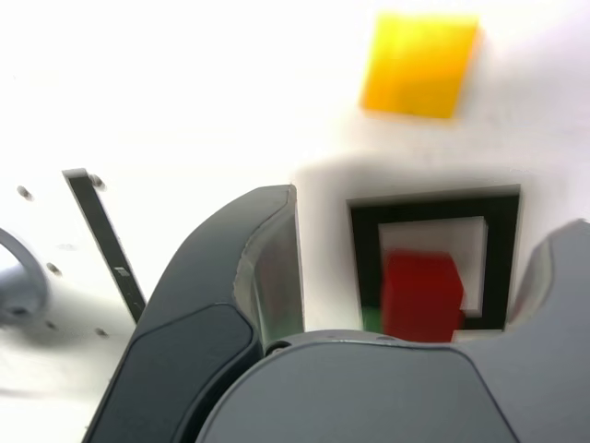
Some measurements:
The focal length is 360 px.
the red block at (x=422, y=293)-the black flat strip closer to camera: red block
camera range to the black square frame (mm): 208
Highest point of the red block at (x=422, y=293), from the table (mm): 40
